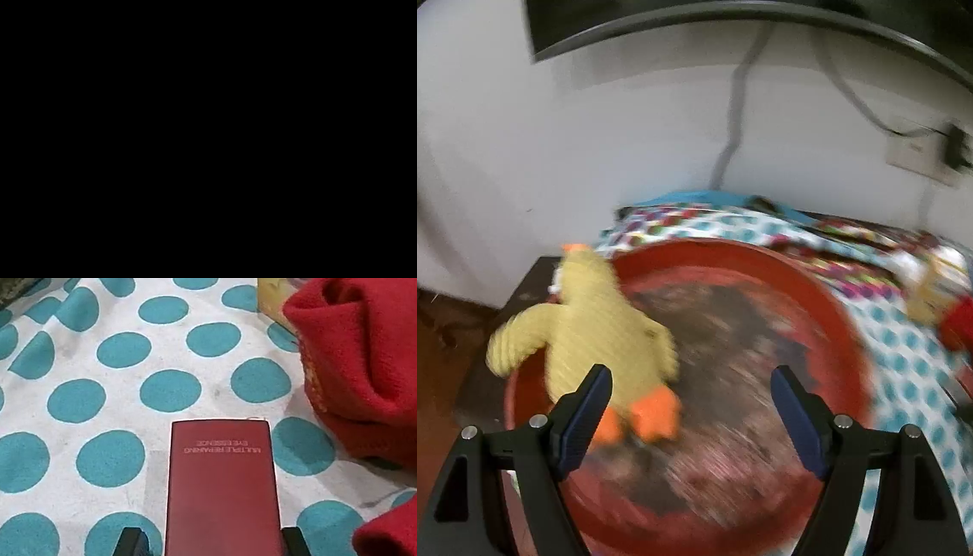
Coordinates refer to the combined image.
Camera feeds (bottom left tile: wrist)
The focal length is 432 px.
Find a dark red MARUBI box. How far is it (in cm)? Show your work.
Pixel: (221, 531)
Edges: (165, 539), (281, 535)
Size in the image = sqrt((281 - 165)^2 + (539 - 535)^2) = 116 px
True size: about 2.9 cm
Depth = focal length * true size / size in the image = 432 * 2.9 / 116 = 10.8 cm
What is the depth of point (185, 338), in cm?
19.4
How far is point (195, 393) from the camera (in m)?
0.172
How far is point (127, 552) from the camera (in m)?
0.105
